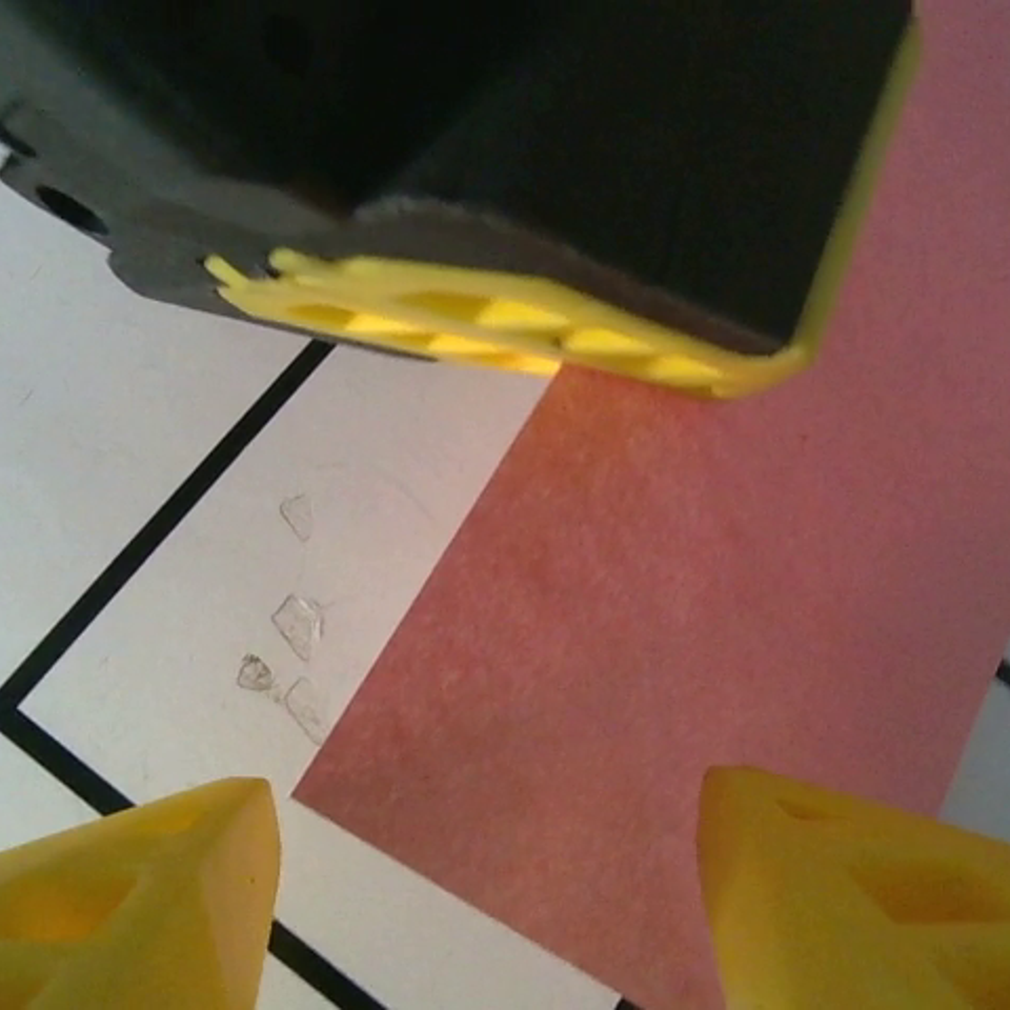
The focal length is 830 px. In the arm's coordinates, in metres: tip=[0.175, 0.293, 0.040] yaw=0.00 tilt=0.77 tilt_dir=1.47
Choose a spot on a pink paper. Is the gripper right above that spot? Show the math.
Pink paper: at (781, 579)
Spot straight below the gripper: (462, 810)
Gap right in the picture ≈ 0.053 m
Gap up in the picture ≈ 0.035 m
Picture right, in the arm's axes = (cos(yaw), sin(yaw)) = (cos(0.00), sin(0.00)) = (1.000, 0.000)
Picture up, in the arm's axes = (-sin(yaw), cos(yaw)) = (0.000, 1.000)
Move = gap right · picture right + gap up · picture up = 0.053 · (1.000, 0.000) + 0.035 · (0.000, 1.000) = (0.053, 0.035) m
Target = tip + move = (0.175, 0.293) + (0.053, 0.035) = (0.228, 0.328) m
Distance to move = √(0.053² + 0.035²) = 0.064 m
Lined up (within 0.02 m)? 0.064 ≥ 0.02, so no
